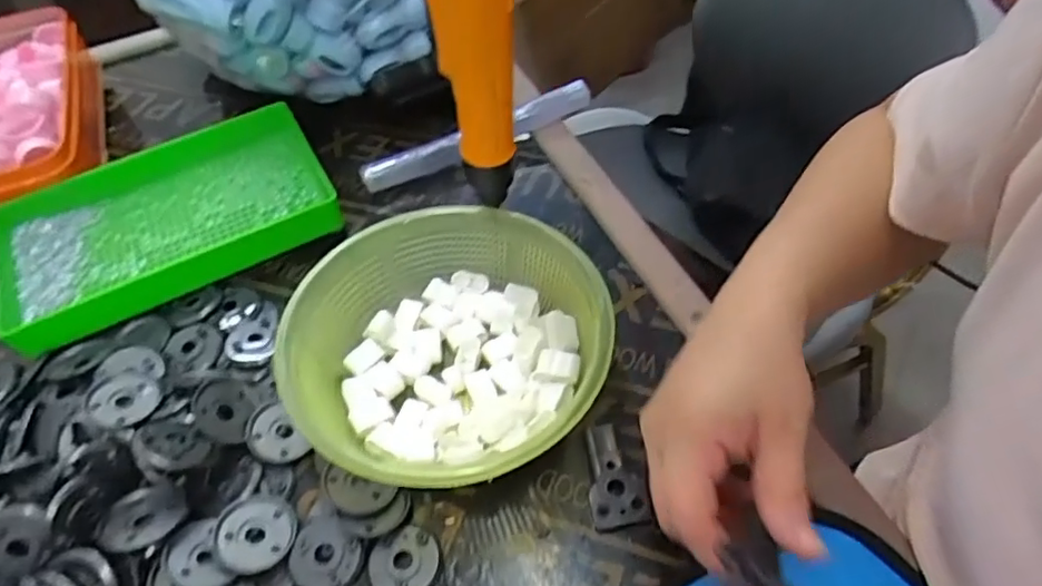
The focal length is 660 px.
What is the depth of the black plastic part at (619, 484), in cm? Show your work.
Edges: (606, 423), (625, 527)
Actual span ≈ 6.2 cm
Span in pixels = √((625 - 606)² + (527 - 423)²) = 106 px
Depth = focal length · actual span / span in pixels = 660 · 6.2 / 106 = 38.6 cm
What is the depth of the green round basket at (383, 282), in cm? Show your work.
Edges: (274, 353), (613, 353)
Actual span ≈ 21.1 cm
Span in pixels = 613 - 274 = 339 px
Depth = focal length · actual span / span in pixels = 660 · 21.1 / 339 = 41.1 cm
